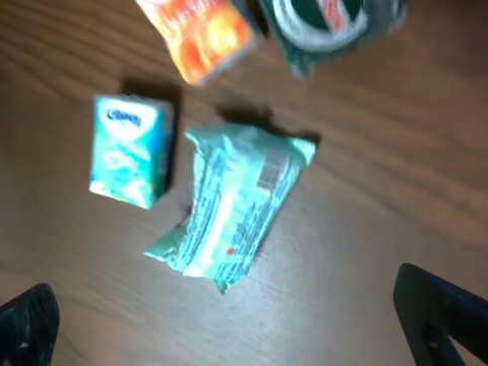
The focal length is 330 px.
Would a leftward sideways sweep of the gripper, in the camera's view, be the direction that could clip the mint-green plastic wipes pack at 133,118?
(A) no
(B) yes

B

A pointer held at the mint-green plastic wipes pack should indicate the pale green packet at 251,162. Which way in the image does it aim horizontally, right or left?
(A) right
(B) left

A

